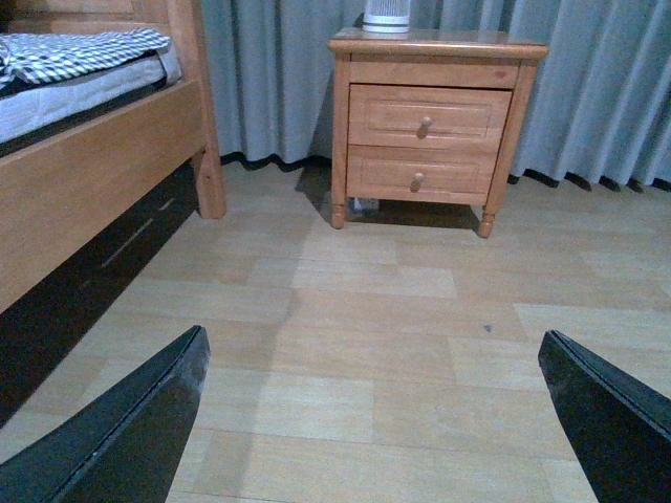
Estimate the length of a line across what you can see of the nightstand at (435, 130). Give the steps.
True size ≈ 43.8 cm
Opposite edges: (333, 124), (518, 136)
Size in pixels = √((518 - 333)² + (136 - 124)²) = 185 px
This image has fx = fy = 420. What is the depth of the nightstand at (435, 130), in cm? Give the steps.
Depth = focal length · true size / size in pixels = 420 · 43.8 / 185 = 99.4 cm
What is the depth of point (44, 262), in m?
0.564
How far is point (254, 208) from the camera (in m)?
1.274
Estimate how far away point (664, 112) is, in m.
1.273
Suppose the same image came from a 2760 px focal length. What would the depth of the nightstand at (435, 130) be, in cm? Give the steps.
Depth = focal length · true size / size in pixels = 2760 · 43.8 / 185 = 653.4 cm
